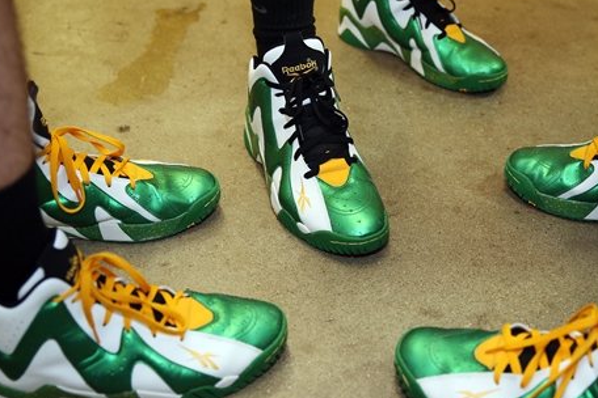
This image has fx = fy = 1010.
| grip width for the green and white sneaker at (310, 151) | 10.3 cm |
